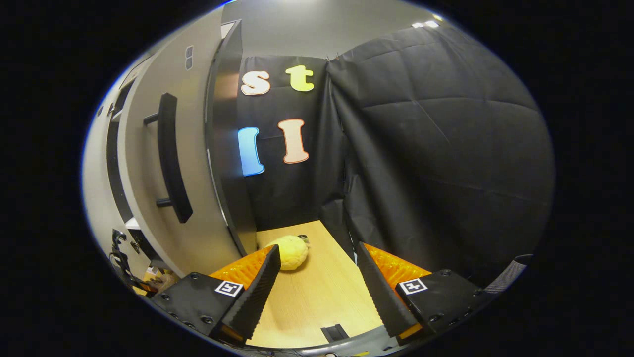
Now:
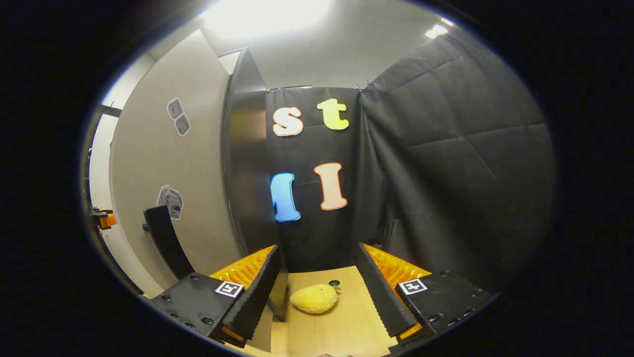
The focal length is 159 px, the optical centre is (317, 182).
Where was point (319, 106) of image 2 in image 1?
[287, 71]
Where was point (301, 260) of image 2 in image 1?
[267, 215]
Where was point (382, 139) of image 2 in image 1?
[343, 101]
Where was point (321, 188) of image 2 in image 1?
[284, 142]
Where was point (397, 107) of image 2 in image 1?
[362, 74]
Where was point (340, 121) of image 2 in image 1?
[305, 84]
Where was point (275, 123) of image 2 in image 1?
[244, 83]
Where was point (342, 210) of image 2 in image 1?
[304, 165]
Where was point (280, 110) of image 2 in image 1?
[249, 73]
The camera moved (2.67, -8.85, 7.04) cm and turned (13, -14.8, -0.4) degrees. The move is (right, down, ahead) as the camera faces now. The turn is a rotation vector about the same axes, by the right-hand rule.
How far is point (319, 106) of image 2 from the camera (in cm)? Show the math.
In image 1: (287, 71)
Lens distortion: too large to triangulate
Depth by eye: about 96.8 cm
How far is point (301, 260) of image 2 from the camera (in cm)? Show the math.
In image 1: (267, 215)
Lens distortion: too large to triangulate
Depth by eye: about 91.6 cm
